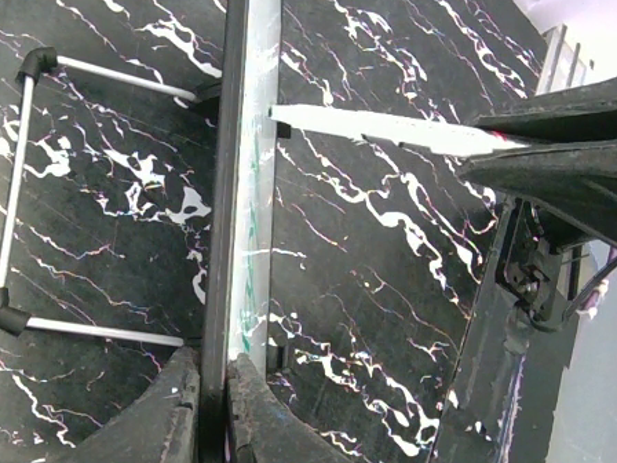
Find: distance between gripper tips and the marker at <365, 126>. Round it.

10 cm.

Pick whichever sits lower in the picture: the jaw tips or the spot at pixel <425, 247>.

The jaw tips.

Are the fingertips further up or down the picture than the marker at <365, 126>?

Down.

